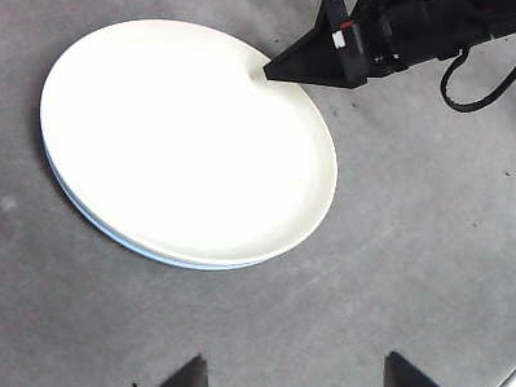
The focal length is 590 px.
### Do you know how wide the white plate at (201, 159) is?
About 20.7 cm, judging by the image.

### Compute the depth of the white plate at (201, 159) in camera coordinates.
41.8 cm, roughly.

